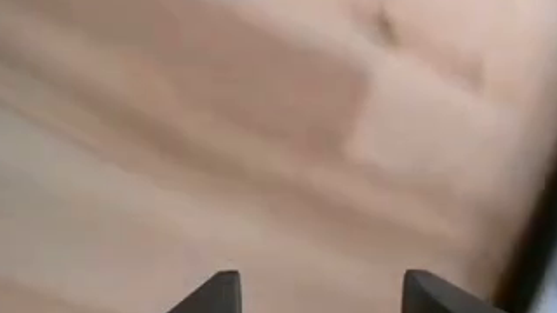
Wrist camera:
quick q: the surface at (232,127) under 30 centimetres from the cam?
Yes
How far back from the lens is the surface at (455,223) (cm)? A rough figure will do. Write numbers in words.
Twenty-three centimetres
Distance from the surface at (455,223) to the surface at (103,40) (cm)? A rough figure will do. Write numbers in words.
Fifteen centimetres
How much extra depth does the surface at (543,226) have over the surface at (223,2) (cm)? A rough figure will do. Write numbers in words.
Four centimetres
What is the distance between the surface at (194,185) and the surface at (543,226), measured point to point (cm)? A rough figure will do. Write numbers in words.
Fourteen centimetres
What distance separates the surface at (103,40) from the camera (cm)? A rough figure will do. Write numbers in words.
Nineteen centimetres
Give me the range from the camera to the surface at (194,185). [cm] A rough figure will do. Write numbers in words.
Twenty centimetres
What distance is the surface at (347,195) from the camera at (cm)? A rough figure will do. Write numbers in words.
Twenty-one centimetres
